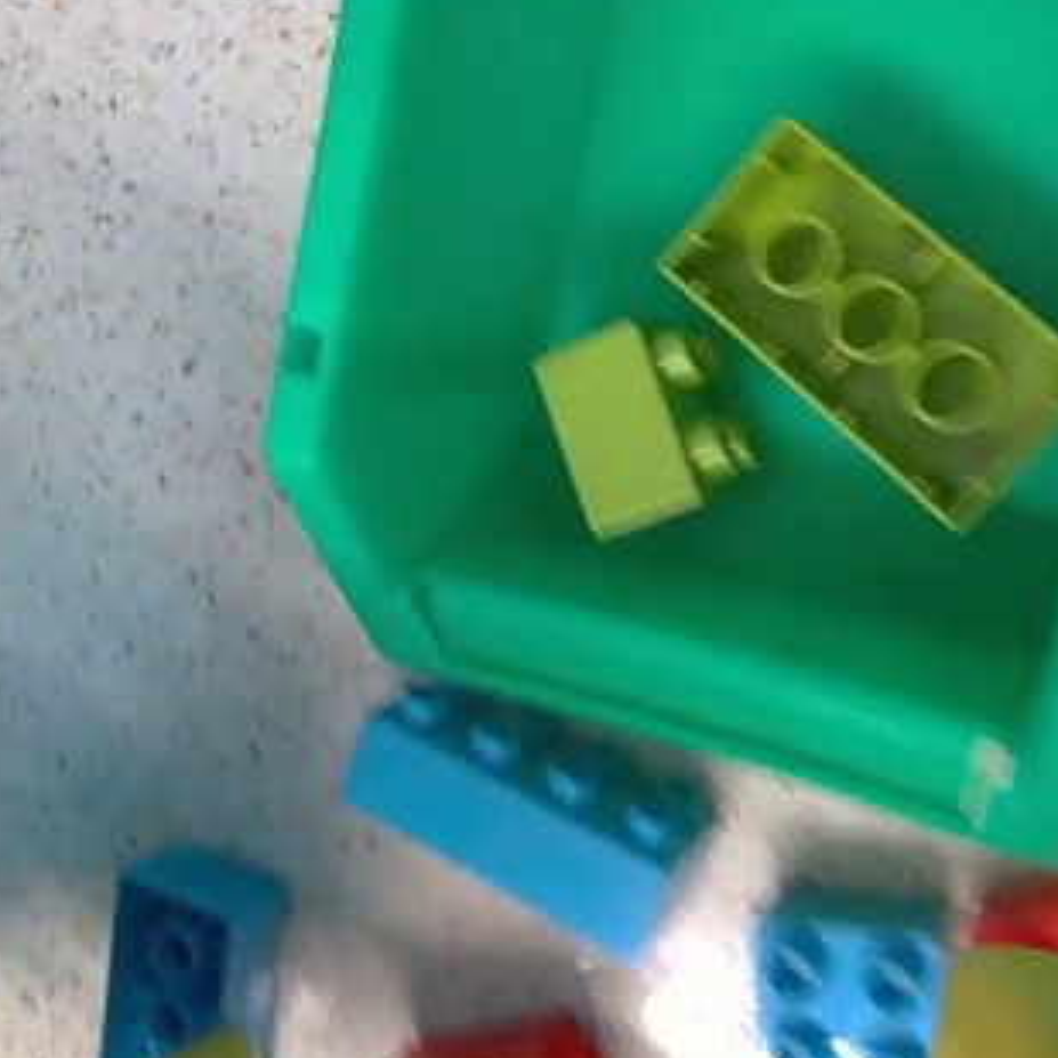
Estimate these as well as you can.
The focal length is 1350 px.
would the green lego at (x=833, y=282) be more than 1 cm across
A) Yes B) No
A
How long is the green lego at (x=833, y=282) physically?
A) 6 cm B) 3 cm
A
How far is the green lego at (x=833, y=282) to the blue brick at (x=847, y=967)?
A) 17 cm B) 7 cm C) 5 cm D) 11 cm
D
